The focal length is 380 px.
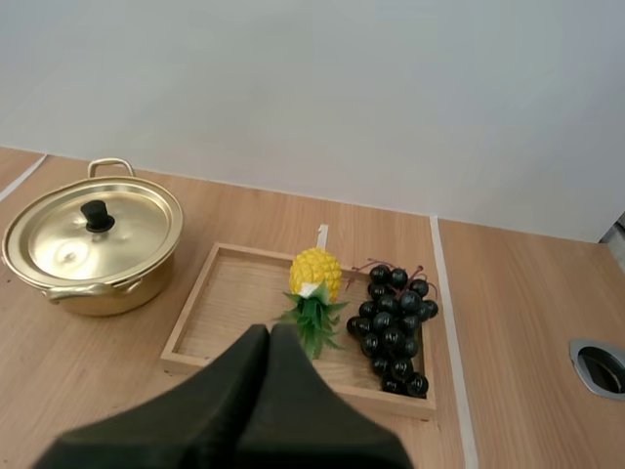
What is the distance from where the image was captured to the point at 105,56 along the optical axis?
0.474 metres

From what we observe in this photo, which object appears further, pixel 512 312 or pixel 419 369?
pixel 512 312

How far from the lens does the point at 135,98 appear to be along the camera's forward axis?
510mm

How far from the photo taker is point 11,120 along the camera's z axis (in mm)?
562

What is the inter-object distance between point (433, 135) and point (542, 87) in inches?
5.15

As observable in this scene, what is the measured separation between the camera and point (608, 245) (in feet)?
1.885

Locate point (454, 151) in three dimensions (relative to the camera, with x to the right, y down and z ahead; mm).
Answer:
(187, -116, 506)

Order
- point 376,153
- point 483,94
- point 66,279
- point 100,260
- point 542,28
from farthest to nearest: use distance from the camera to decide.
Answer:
point 376,153 > point 483,94 > point 542,28 > point 100,260 > point 66,279

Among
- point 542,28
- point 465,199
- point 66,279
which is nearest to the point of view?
point 66,279

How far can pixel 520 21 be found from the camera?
1.288 feet

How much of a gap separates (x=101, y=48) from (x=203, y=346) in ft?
1.277

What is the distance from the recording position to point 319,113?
0.493 metres

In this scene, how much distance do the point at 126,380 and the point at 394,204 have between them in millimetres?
419

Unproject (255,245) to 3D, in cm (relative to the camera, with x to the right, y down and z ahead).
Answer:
(-7.9, 1.0, 50.4)

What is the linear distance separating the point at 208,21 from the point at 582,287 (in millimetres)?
586

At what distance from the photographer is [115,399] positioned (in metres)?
0.346

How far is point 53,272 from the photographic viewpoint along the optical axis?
0.356 m

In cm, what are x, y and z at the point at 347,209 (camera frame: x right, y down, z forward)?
(4.9, -4.4, 57.9)

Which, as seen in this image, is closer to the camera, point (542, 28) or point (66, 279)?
point (66, 279)

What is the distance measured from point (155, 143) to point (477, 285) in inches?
19.50

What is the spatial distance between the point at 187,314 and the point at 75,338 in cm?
11.6

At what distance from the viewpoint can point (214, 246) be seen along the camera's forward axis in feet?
1.517

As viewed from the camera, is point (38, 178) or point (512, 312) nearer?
point (512, 312)
